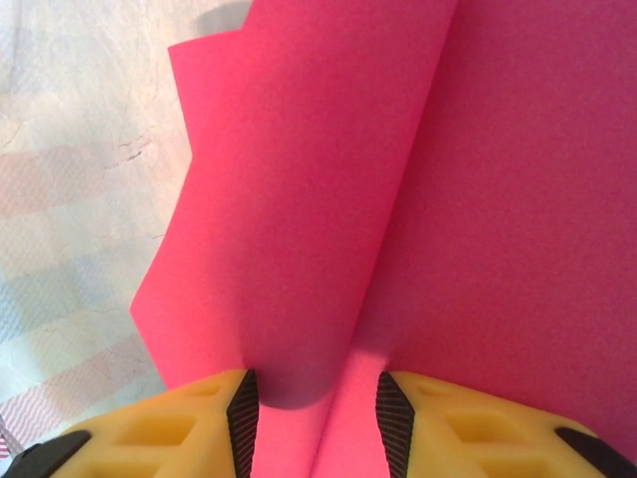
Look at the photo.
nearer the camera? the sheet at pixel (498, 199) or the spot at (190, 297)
The sheet at pixel (498, 199) is closer to the camera.

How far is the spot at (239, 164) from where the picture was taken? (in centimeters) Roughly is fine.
It's roughly 8 cm from the lens.

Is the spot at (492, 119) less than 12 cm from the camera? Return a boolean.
true

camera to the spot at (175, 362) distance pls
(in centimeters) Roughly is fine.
Maybe 10 cm.

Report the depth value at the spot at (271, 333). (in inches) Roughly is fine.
That's 3 in.

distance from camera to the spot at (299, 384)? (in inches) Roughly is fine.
Looks like 4 in.

